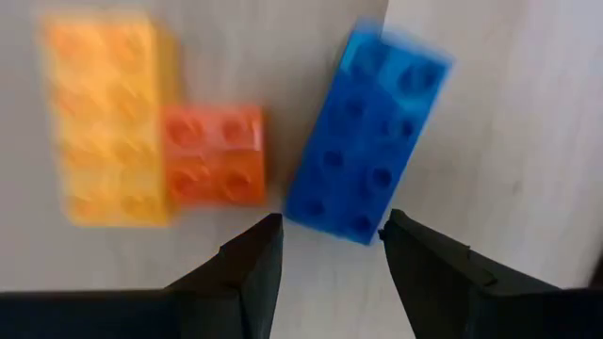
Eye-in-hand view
If I crop a thin strip at a time from the left side, which of the small orange block at 212,135 or the blue block at 390,73 stays in the picture longer? Return JSON.
Answer:
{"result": "the blue block"}
If a tag for the gripper must sit beside it facing the yellow block at 109,50, should it go on the gripper's right or left side? Return JSON.
Answer:
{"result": "left"}
If every pixel's y is replaced by the image height minus y, which side of the yellow block at 109,50 does the small orange block at 212,135 land on, right or left? Return JSON.
Answer:
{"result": "right"}
